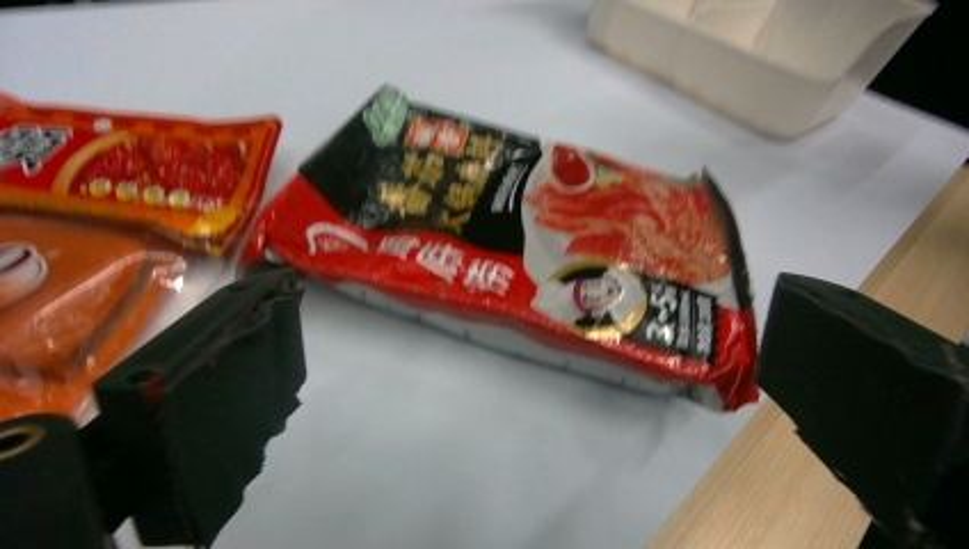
Q1. How much does the noodle packet measure along its longest side?
A1. 19.2 centimeters

Q2. Depth of the noodle packet from the viewer?
A2. 21.6 centimeters

